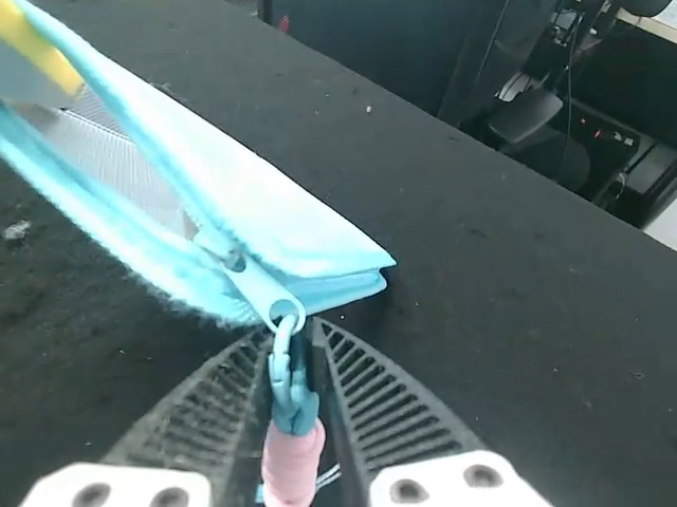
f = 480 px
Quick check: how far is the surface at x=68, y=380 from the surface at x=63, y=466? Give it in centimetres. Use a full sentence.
The actual distance between the surface at x=68, y=380 and the surface at x=63, y=466 is close to 3.6 centimetres.
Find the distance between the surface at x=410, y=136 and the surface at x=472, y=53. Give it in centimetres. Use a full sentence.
The direct distance between the surface at x=410, y=136 and the surface at x=472, y=53 works out to 29.1 centimetres.
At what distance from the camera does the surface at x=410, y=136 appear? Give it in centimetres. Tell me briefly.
The surface at x=410, y=136 sits 39.7 centimetres from the camera.
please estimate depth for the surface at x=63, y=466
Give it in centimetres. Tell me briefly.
The surface at x=63, y=466 is at a depth of 18.6 centimetres.
